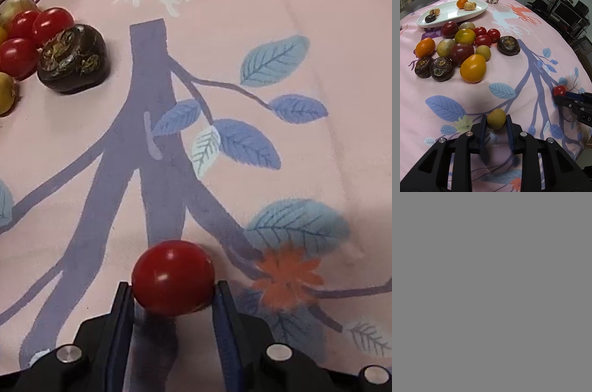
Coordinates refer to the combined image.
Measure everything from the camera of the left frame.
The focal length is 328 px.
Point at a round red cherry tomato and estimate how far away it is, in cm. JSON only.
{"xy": [172, 277], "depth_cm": 11.2}
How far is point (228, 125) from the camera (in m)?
0.152
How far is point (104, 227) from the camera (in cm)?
15.0
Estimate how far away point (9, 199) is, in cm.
17.1
